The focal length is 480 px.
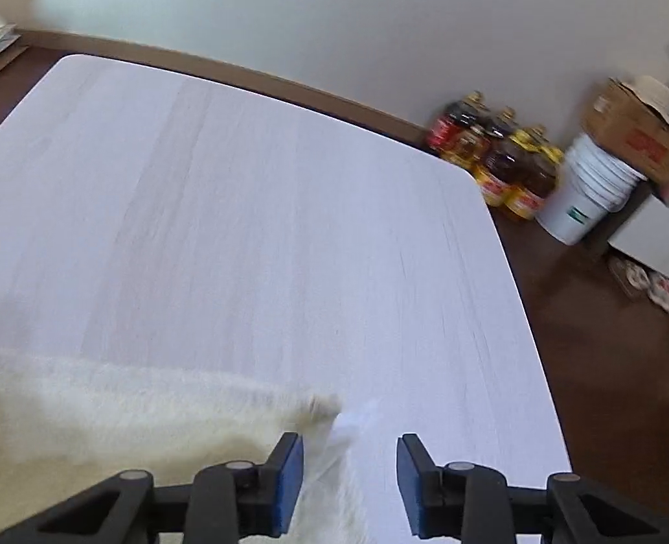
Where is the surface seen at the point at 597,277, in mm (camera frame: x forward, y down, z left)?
(1847, -4, -1121)

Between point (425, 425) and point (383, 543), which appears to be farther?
point (425, 425)

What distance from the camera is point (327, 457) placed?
19.5cm

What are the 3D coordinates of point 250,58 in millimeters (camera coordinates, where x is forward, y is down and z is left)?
(1658, -802, 314)

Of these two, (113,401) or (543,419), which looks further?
(543,419)

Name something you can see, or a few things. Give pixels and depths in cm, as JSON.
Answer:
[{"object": "towel", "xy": [76, 420], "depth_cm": 16.2}, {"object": "cardboard box", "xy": [639, 128], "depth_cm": 150.3}, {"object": "white bucket", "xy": [596, 189], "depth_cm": 168.4}]

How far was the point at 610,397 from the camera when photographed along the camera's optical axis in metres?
1.368

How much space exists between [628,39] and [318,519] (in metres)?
2.058

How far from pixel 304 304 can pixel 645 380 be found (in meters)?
1.796

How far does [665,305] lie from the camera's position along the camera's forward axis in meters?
1.933

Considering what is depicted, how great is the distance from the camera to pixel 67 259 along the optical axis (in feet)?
0.691

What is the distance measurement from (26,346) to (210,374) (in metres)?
0.084

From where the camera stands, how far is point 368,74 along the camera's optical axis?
67.14 inches

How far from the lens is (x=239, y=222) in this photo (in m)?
0.272

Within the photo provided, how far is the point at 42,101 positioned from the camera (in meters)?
0.287

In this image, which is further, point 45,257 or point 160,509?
point 45,257

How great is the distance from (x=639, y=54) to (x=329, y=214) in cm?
195.8

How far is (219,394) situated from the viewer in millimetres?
196
